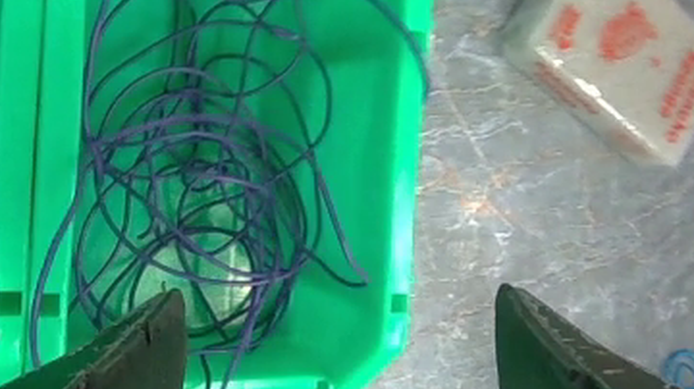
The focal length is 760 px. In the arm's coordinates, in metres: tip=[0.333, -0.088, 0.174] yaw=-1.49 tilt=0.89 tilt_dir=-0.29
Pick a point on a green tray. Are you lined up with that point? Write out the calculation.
Green tray: at (340, 336)
Spot straight below the gripper: (177, 237)
Error right in the picture ~ 0.053 m
Error up in the picture ~ -0.036 m
Picture right, in the arm's axes = (cos(yaw), sin(yaw)) = (cos(-1.49), sin(-1.49)) = (0.081, -0.997)
Picture up, in the arm's axes = (-sin(yaw), cos(yaw)) = (0.997, 0.081)
Move = error right * picture right + error up * picture up = 0.053 * (0.081, -0.997) + (-0.036) * (0.997, 0.081) = (-0.032, -0.056) m
Goal = tip + move = (0.333, -0.088) + (-0.032, -0.056) = (0.301, -0.144) m
Length of the move = sqrt((-0.032)**2 + (-0.056)**2) = 0.064 m
Lined up (within 0.02 m)? 0.064 >= 0.02, so no
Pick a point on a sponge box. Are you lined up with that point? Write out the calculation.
Sponge box: at (596, 31)
Spot straight below the gripper: (177, 237)
Error right in the picture ~ 0.191 m
Error up in the picture ~ 0.088 m
Picture right, in the arm's axes = (cos(yaw), sin(yaw)) = (cos(-1.49), sin(-1.49)) = (0.081, -0.997)
Picture up, in the arm's axes = (-sin(yaw), cos(yaw)) = (0.997, 0.081)
Move = error right * picture right + error up * picture up = 0.191 * (0.081, -0.997) + 0.088 * (0.997, 0.081) = (0.103, -0.183) m
Goal = tip + move = (0.333, -0.088) + (0.103, -0.183) = (0.436, -0.271) m
Length of the move = sqrt(0.103**2 + (-0.183)**2) = 0.210 m
Lined up (within 0.02 m)? 0.210 >= 0.02, so no
